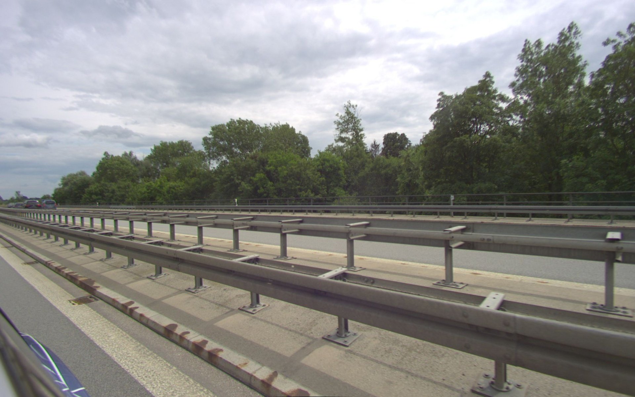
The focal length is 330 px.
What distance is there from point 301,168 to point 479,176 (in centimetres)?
2343

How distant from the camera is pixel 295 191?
43500 millimetres

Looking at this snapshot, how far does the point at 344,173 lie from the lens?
1836 inches

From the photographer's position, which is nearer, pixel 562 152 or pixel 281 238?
pixel 281 238

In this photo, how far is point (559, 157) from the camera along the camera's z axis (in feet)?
70.4

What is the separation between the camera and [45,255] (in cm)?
886

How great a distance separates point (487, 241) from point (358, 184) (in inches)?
1666

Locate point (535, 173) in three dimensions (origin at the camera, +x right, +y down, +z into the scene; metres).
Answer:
(19.42, -2.02, 28.73)

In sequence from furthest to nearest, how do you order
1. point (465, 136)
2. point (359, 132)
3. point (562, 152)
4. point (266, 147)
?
point (359, 132) → point (266, 147) → point (465, 136) → point (562, 152)

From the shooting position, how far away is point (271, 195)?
1971 inches

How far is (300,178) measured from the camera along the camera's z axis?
44.6 meters

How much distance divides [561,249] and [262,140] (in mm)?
60054

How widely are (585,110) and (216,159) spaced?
53669 millimetres

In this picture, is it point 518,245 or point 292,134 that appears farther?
point 292,134

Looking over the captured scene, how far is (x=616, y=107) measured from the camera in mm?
17306

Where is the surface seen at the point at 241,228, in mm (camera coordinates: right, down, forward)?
(-1422, 598, 6597)

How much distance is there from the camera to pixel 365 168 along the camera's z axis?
48.2 meters

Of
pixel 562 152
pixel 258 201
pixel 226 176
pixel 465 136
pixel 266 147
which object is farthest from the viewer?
pixel 266 147

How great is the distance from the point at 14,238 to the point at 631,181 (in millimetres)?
28465

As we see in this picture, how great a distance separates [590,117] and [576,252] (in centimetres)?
2147

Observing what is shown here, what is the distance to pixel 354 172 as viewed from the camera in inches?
1975

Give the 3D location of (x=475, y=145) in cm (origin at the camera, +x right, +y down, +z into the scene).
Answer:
(1196, -370, 2419)

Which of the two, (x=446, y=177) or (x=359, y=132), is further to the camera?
(x=359, y=132)
